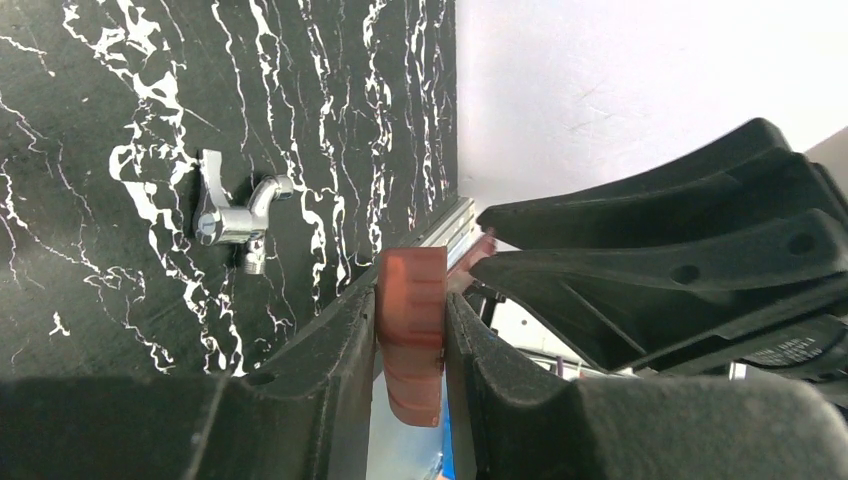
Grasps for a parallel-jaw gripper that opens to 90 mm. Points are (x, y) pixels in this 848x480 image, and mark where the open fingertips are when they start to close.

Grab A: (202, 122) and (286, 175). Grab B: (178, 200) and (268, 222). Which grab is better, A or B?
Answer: B

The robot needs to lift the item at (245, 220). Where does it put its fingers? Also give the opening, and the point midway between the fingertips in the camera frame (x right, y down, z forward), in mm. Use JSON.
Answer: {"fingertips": [[178, 192], [270, 228]], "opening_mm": 90, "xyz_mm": [-139, -23, 322]}

